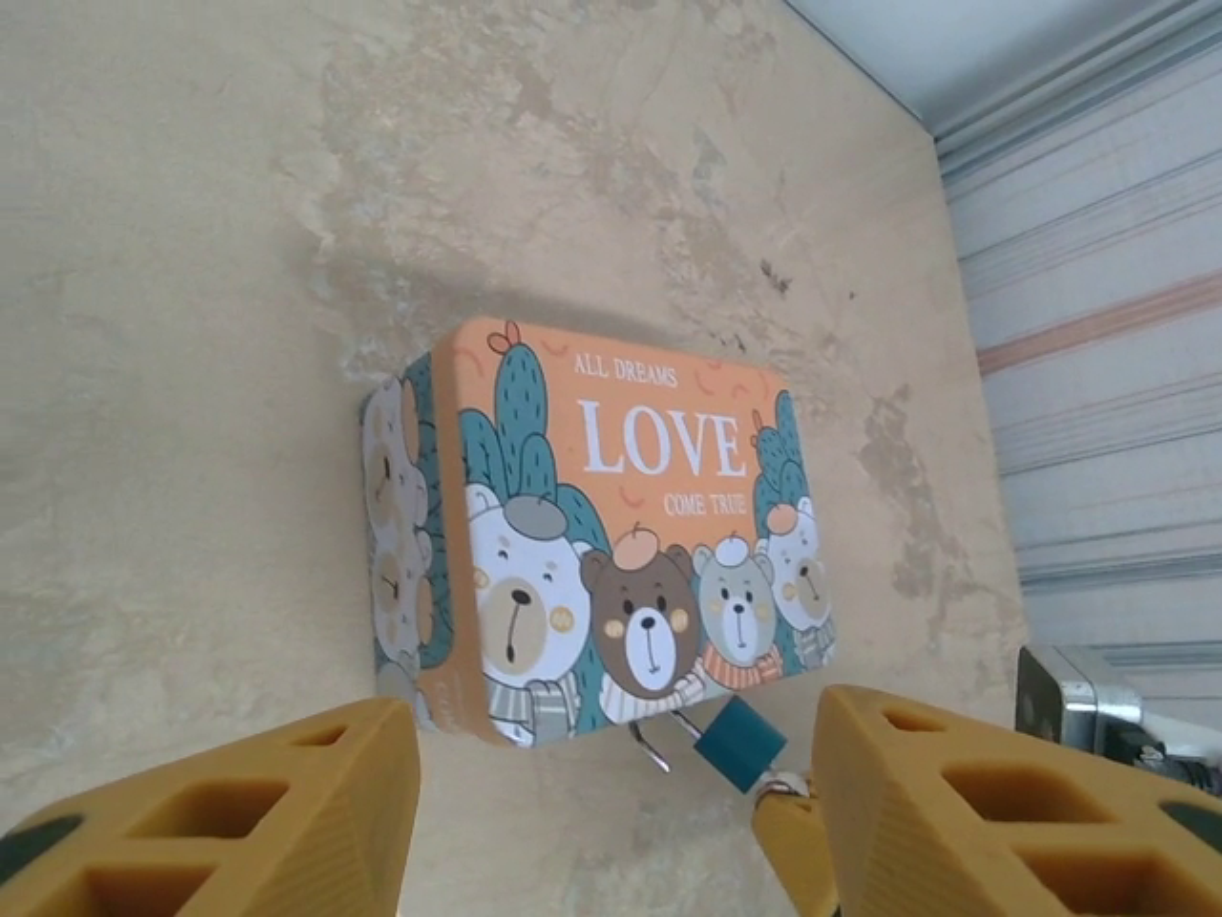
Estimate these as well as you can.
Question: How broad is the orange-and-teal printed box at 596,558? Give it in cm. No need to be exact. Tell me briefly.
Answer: Around 13 cm across.

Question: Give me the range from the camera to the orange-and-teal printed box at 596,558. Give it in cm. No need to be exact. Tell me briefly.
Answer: 24 cm, roughly.

